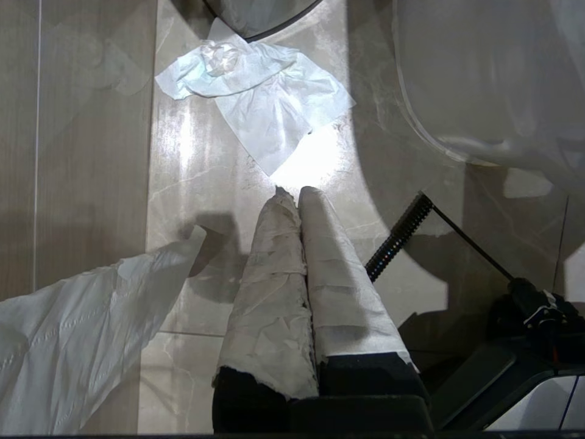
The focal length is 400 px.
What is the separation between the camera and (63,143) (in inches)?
12.73

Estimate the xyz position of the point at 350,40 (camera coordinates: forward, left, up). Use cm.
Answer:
(58.0, -8.2, 25.7)

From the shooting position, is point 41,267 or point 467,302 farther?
point 467,302

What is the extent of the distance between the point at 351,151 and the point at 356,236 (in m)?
0.125

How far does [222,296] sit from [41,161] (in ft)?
1.105

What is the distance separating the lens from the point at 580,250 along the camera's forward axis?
0.637m

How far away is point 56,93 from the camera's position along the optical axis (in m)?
0.307

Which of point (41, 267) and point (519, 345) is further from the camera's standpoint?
point (519, 345)

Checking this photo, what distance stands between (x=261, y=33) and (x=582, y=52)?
406 millimetres

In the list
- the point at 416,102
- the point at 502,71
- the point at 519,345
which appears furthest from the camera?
the point at 416,102

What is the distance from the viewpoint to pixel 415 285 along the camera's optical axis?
0.617m

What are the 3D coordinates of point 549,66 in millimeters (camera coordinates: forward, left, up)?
(284, -173, 104)

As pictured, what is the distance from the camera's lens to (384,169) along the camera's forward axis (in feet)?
1.965

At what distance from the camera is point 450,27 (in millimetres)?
427

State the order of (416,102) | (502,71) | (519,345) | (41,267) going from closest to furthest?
(41,267) → (502,71) → (519,345) → (416,102)

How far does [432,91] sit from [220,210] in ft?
1.061

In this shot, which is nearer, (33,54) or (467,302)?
(33,54)

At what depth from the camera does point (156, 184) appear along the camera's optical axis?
0.564 metres

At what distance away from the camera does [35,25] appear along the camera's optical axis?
27.3cm

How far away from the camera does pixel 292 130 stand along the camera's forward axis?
1.900 feet

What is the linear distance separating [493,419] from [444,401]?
0.201 ft

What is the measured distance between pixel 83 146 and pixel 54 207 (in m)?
0.073

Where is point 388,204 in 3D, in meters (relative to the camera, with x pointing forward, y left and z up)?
(0.604, -0.141, 0.022)
